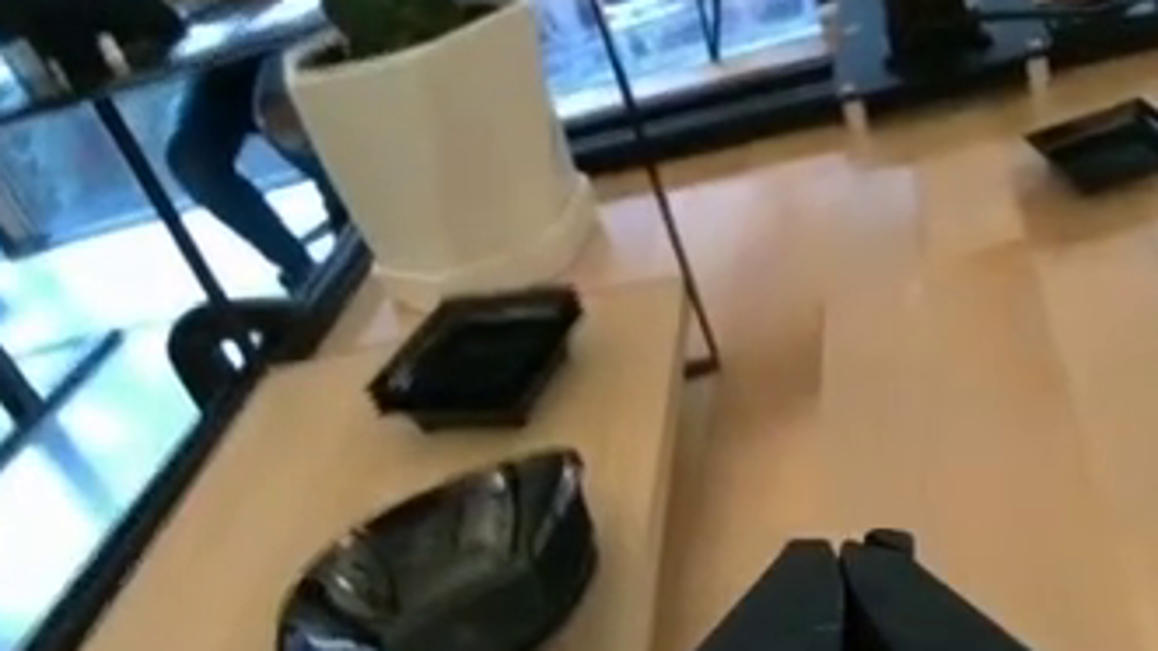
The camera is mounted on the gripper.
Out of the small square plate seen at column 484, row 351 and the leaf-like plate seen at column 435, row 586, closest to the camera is the leaf-like plate.
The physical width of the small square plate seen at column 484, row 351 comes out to 6.5 cm.
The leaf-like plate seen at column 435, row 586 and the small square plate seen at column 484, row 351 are 12.9 cm apart.
